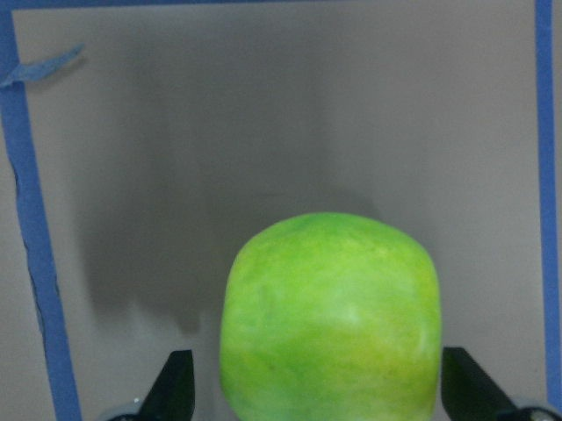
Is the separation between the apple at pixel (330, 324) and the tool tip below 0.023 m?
no
